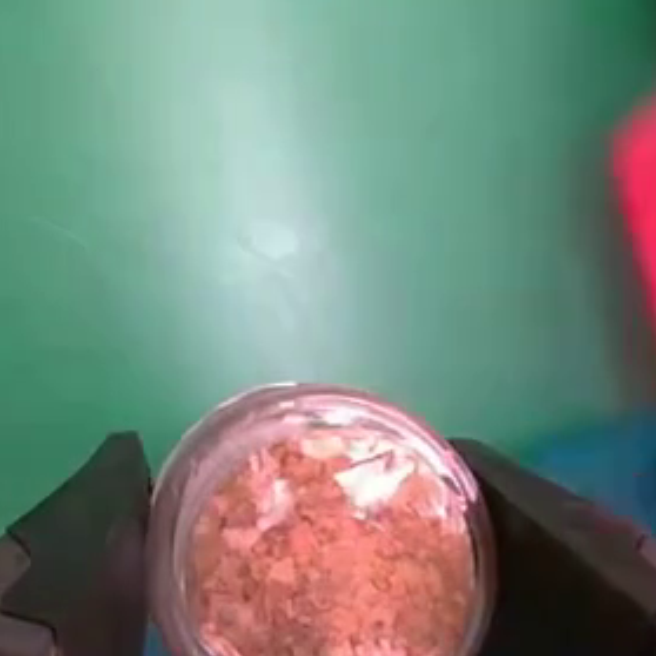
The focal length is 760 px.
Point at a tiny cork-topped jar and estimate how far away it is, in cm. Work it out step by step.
Position in the image: (320, 560)
Edges: (149, 561), (492, 561)
Apparent span = 492 − 149 = 343 px
True span ≈ 3.8 cm
Distance from the camera = focal length × true span ÷ apparent span = 760 × 3.8 ÷ 343 = 8.4 cm
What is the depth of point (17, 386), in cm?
22.1
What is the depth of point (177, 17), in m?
0.23
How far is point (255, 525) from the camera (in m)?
0.08
